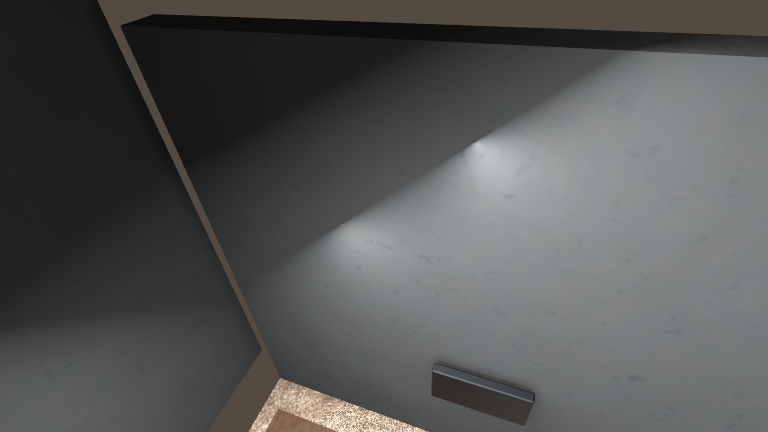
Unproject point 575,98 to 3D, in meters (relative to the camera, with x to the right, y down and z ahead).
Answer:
(0.434, -0.266, 0.893)

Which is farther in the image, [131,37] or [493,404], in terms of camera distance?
[493,404]

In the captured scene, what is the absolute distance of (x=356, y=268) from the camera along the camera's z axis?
158.4 centimetres

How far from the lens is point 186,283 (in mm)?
2019

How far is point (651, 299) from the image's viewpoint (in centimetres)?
116.5

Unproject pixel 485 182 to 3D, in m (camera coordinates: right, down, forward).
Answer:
(0.288, -0.095, 1.117)

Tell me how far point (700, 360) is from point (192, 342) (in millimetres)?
2238

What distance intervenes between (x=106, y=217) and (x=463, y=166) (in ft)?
4.596

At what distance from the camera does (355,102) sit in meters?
1.104

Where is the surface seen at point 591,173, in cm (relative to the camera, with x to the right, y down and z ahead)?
(52.1, -10.7, 99.0)

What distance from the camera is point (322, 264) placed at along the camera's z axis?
5.413 ft

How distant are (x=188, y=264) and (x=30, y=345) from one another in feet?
2.303

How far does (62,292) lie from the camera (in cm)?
145.2

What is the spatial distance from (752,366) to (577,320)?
490mm

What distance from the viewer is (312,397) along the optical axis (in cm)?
253.0

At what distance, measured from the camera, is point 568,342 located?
1.411 metres

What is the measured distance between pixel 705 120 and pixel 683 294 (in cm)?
53.8

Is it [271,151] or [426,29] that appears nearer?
[426,29]

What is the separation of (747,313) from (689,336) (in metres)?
0.170

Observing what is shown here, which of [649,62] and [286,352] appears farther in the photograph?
[286,352]

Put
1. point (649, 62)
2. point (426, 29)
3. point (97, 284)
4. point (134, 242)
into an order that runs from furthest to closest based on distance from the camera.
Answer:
point (134, 242)
point (97, 284)
point (426, 29)
point (649, 62)

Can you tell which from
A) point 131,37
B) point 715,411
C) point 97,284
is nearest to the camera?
point 131,37

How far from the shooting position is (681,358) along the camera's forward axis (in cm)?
126.8
